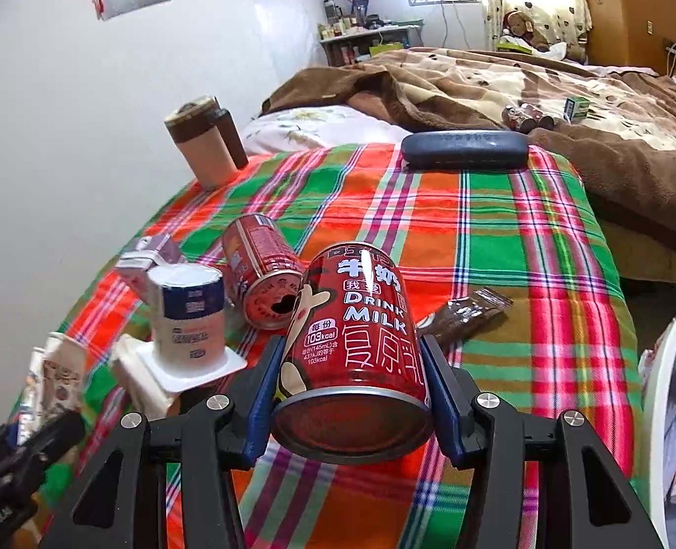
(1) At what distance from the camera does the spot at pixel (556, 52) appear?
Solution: Approx. 50.9 inches
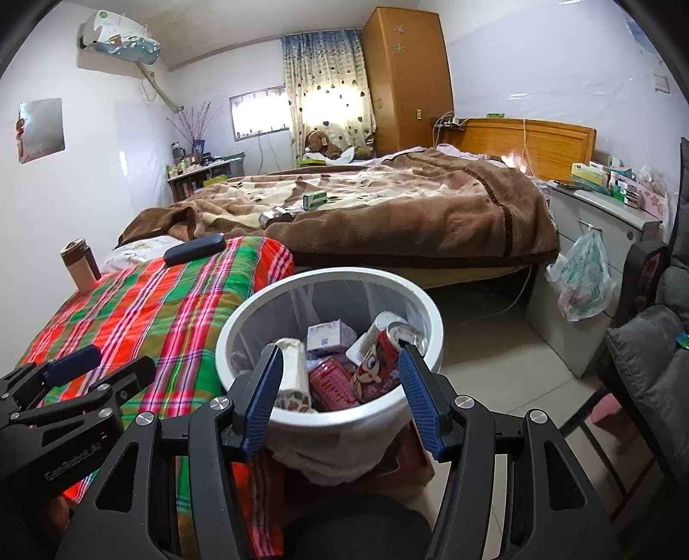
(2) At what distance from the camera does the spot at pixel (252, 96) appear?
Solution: Approx. 86.4 inches
